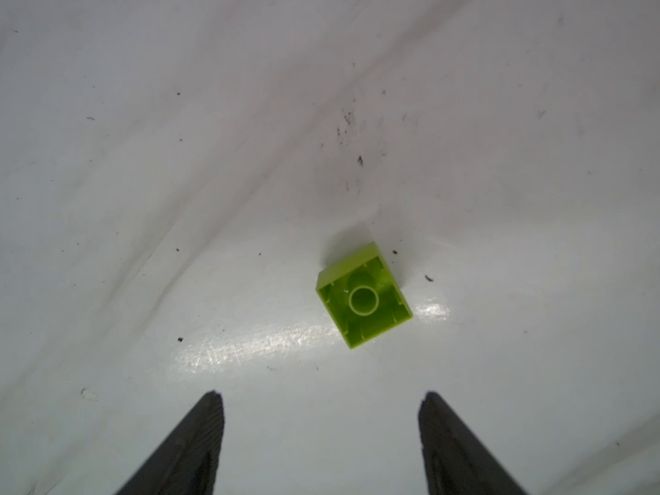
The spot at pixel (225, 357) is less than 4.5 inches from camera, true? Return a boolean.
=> False
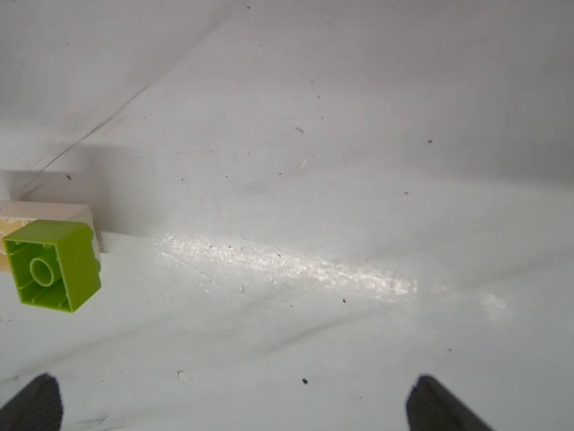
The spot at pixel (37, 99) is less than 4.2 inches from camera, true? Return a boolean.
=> False
